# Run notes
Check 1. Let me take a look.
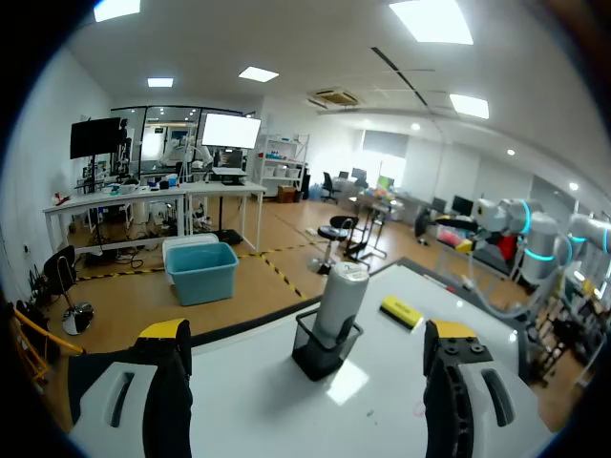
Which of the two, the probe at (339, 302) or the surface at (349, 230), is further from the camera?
surface at (349, 230)
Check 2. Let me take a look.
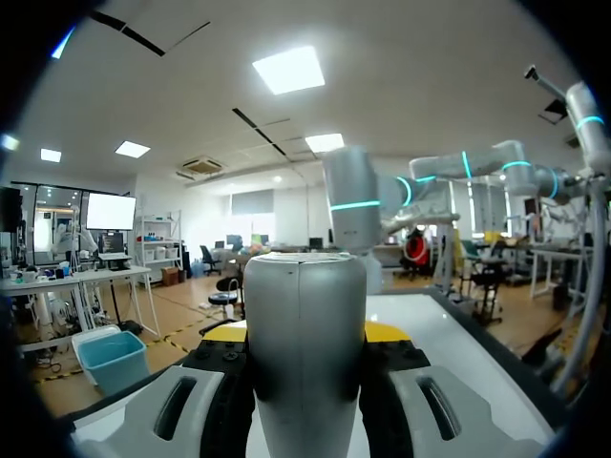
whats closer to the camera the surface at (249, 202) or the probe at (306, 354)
probe at (306, 354)
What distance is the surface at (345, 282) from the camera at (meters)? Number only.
0.07
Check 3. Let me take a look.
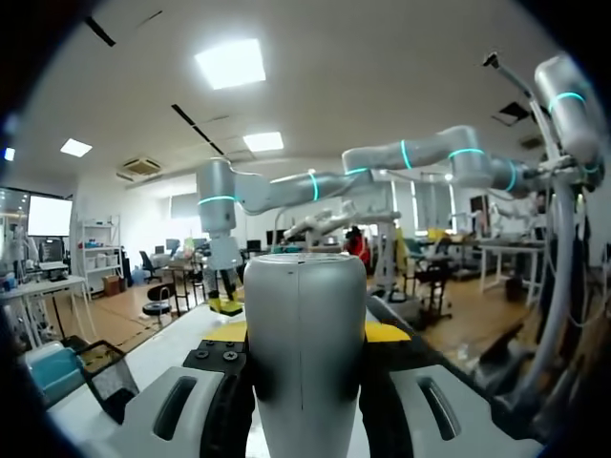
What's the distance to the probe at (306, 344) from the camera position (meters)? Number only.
0.07
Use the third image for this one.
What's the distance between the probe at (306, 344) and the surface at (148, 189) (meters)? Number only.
5.67
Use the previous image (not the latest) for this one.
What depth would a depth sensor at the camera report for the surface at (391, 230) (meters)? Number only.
1.67
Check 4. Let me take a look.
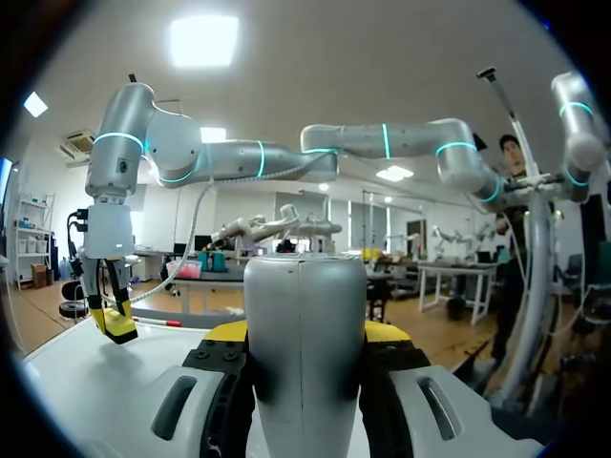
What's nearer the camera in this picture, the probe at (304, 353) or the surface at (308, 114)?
probe at (304, 353)
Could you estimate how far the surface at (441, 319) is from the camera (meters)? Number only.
2.25
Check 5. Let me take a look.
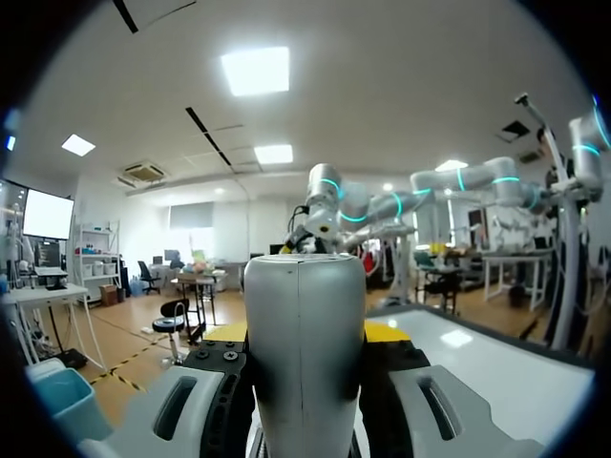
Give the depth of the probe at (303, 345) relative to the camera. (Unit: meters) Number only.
0.07
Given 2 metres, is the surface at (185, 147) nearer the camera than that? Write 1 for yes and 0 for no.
0
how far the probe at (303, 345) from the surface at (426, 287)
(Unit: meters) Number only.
2.86
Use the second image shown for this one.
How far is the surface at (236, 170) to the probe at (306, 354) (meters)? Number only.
4.86
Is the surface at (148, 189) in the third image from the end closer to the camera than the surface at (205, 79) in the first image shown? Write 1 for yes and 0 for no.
0
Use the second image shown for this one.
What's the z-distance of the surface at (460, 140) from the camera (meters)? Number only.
2.55
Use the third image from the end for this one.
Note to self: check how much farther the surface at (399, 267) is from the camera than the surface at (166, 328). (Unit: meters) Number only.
2.08
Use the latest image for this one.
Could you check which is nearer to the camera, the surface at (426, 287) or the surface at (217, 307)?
surface at (426, 287)
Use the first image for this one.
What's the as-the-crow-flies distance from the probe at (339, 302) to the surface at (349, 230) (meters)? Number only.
1.84
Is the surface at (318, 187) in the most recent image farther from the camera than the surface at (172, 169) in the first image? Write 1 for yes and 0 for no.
0
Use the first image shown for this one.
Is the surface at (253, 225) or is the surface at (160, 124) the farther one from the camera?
surface at (160, 124)
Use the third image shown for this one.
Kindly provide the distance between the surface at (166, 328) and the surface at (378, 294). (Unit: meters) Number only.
2.19
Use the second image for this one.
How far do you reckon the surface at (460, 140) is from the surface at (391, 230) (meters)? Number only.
2.71
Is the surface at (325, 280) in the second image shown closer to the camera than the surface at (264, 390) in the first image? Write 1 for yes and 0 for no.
1
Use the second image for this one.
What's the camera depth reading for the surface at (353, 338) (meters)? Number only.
0.07
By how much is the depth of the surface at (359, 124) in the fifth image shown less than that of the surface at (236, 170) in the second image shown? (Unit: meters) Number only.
1.97
